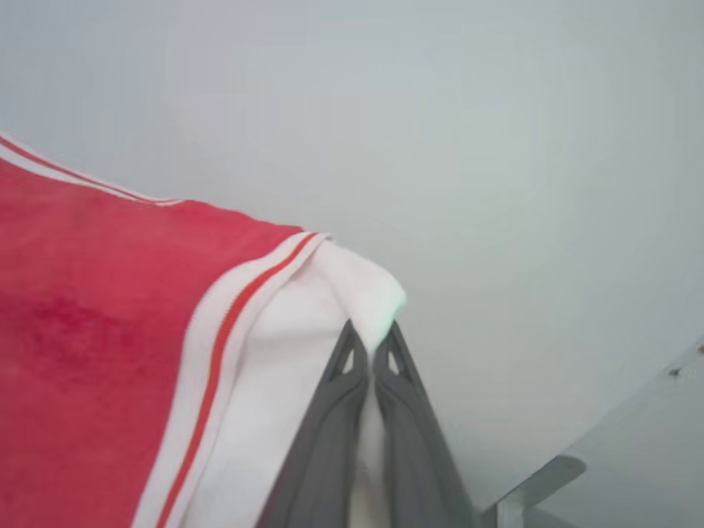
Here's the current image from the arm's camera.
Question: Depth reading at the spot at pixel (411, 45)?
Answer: 0.229m

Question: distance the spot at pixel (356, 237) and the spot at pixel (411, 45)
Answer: 0.130m

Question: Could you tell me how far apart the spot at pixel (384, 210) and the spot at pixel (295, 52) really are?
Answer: 0.111m

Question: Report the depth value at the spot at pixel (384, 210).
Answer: 0.254m

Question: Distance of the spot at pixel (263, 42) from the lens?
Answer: 0.211m

